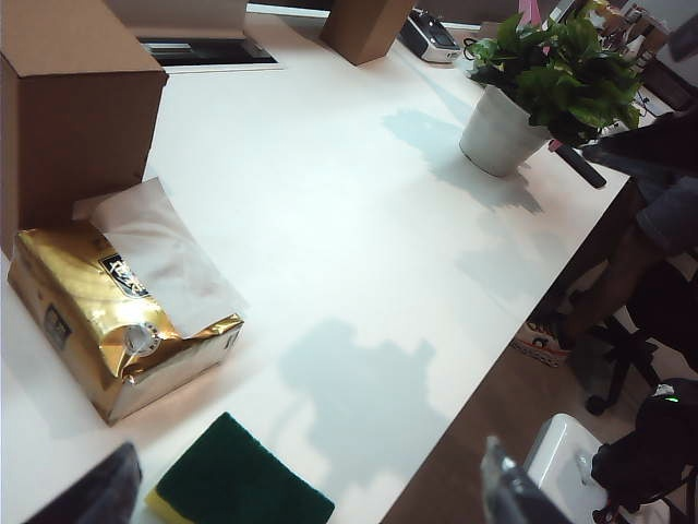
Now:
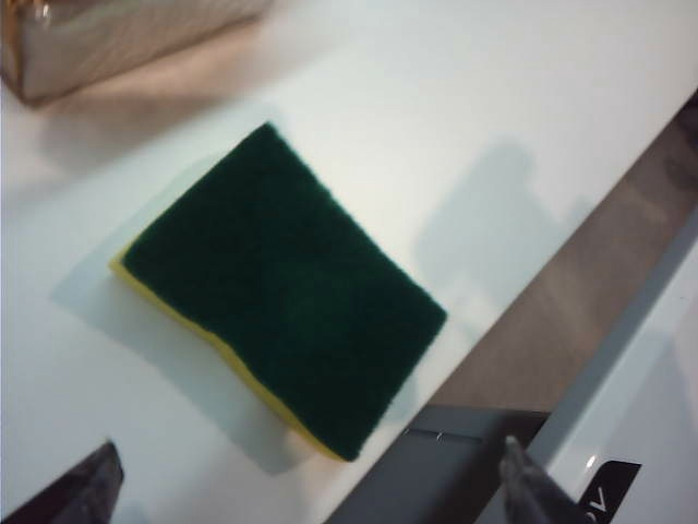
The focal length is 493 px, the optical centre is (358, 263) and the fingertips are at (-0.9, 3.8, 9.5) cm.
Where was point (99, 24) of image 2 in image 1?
[150, 381]
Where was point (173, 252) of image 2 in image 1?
[179, 482]
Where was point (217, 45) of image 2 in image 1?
[199, 380]
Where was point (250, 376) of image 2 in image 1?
out of view
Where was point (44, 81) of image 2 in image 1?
[119, 411]
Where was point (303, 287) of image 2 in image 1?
[247, 495]
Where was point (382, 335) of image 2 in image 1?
[295, 520]
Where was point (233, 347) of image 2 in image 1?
out of view
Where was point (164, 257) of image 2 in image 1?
[174, 485]
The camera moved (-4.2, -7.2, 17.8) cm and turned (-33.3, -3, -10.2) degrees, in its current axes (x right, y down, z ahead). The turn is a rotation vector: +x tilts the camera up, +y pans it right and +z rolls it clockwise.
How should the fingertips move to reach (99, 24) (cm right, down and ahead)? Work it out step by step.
Same point in image 1: (150, 381)
Lens distortion: small
With the camera's turn undone = (150, 381) rotated by (33.3, 3, 10.2) degrees = (178, 48)
Disparity in x = 178 - 99 = 79 px
Pixels from centre = 178 - 358 = -180 px
Depth = (focal length × move right - pixels from centre × move ahead) / disparity = (493 × (-4.2) - (-180) × 17.8) / 79 = (-2070.6 - (-3204)) / 79 = 1133.4 / 79 = 14.3 cm
Right of the camera = (x - centre x) × depth / focal length = (99 - 358) × 14.3 / 493 = -7.5 cm
Down from the camera = (y - centre y) × depth / focal length = (24 - 263) × 14.3 / 493 = -6.9 cm
From the fingertips = (right, down, depth) - fingertips = (-7.5, -6.9, 14.3) - (-0.9, 3.8, 9.5) = (-6.6, -10.7, 4.8) cm
Would closing now pinch that exact spot? no
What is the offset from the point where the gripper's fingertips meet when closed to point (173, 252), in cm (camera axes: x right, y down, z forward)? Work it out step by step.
Same point in image 1: (179, 482)
Lens distortion: small
With the camera's turn undone = (179, 482) rotated by (33.3, 3, 10.2) degrees = (209, 152)
Disparity in y = 152 - 252 = -100 px
Pixels from centre = 152 - 263 = -111 px
Depth = (focal length × move down - pixels from centre × move ahead) / disparity = (493 × (-7.2) - (-111) × 17.8) / (-100) = (-3549.6 - (-1975.8)) / (-100) = -1573.8 / (-100) = 15.7 cm
Right of the camera = (x - centre x) × depth / focal length = (173 - 358) × 15.7 / 493 = -5.9 cm
Down from the camera = (y - centre y) × depth / focal length = (252 - 263) × 15.7 / 493 = -0.4 cm
From the fingertips = (right, down, depth) - fingertips = (-5.9, -0.4, 15.7) - (-0.9, 3.8, 9.5) = (-5.0, -4.2, 6.2) cm
Would closing now pinch that exact spot? no
